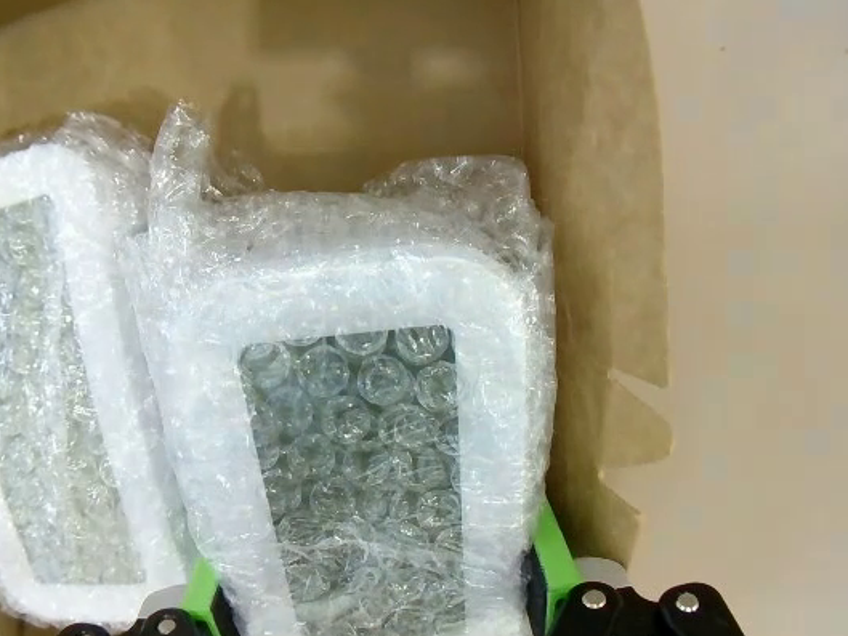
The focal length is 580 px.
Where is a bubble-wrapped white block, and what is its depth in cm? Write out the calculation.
Location: (359, 487)
Edges: (164, 418), (550, 418)
Size in pixels = 550 - 164 = 386 px
Real size ≈ 7.6 cm
Depth = focal length × real size / size in pixels = 580 × 7.6 / 386 = 11.4 cm
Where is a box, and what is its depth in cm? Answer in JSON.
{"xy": [331, 76], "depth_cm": 15.3}
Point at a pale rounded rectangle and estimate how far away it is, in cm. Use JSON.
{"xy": [88, 207], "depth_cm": 12.2}
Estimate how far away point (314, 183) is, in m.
0.166
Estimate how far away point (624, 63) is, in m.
0.077
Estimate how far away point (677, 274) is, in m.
0.172
